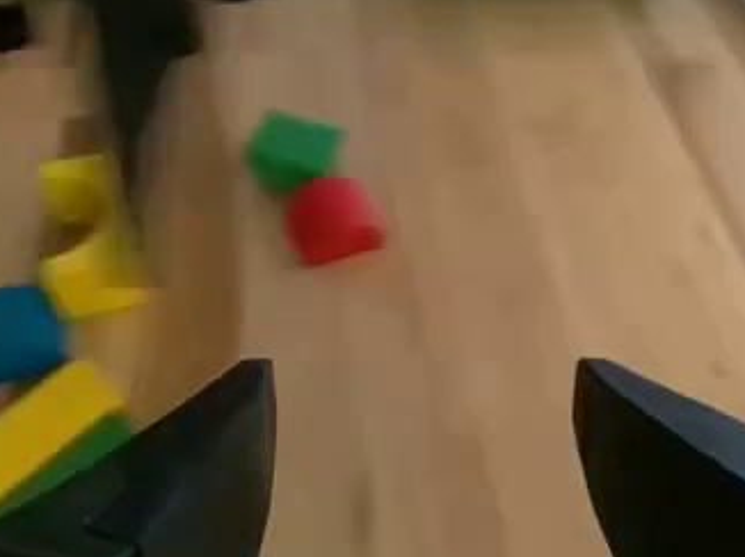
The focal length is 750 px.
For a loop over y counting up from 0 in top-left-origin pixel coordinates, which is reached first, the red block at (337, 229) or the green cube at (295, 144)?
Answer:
the green cube
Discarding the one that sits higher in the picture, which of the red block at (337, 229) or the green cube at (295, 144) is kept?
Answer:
the red block
